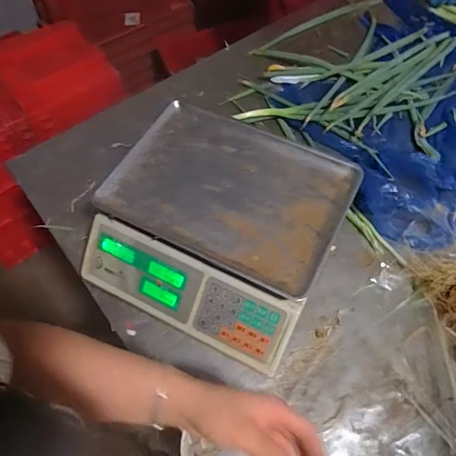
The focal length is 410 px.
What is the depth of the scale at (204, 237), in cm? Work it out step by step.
Edge pixels: (102, 182), (315, 277)
Physical span ≈ 35.7 cm
Span in the image = √((315 − 102)² + (277 − 182)²) = 233 px
Distance = focal length × physical span / span in the image = 410 × 35.7 / 233 = 62.8 cm
